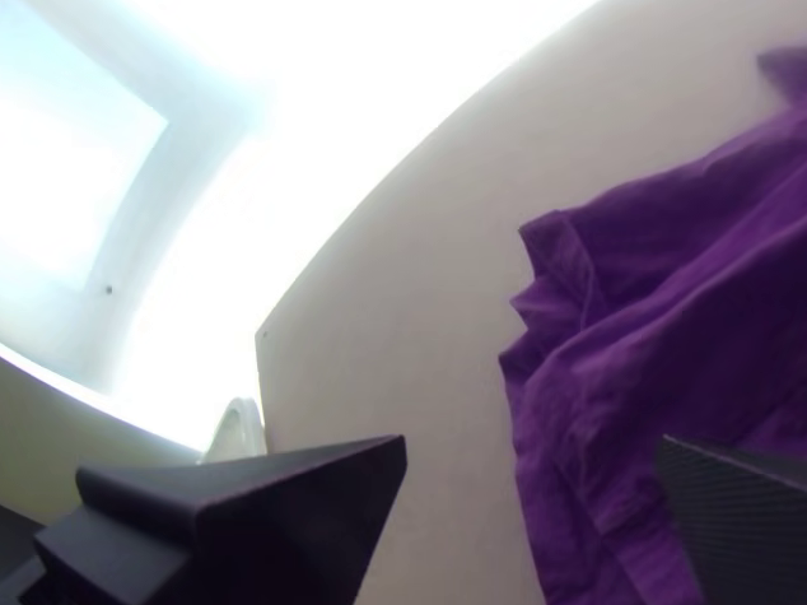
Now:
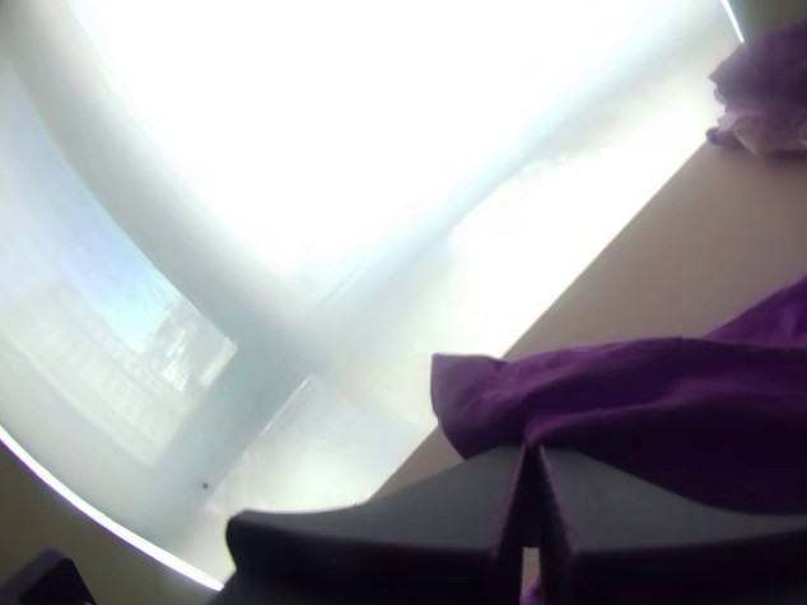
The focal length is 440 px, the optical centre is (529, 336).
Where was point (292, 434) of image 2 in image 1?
[208, 219]
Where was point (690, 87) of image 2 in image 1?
out of view
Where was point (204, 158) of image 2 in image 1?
out of view
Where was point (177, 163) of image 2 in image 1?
out of view
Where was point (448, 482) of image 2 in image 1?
on the gripper
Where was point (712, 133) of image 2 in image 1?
out of view
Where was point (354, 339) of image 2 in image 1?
[288, 83]
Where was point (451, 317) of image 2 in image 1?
[421, 55]
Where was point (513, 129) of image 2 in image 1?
out of view
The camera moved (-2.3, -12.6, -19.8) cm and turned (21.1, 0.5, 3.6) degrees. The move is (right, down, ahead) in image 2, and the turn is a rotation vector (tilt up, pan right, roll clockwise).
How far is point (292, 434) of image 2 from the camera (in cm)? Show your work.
Match in image 1: (208, 219)
Lens distortion: too large to triangulate
Depth: about 67.0 cm
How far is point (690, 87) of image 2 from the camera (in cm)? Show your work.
Match in image 1: out of view, so can't triangulate
Depth: about 88.7 cm
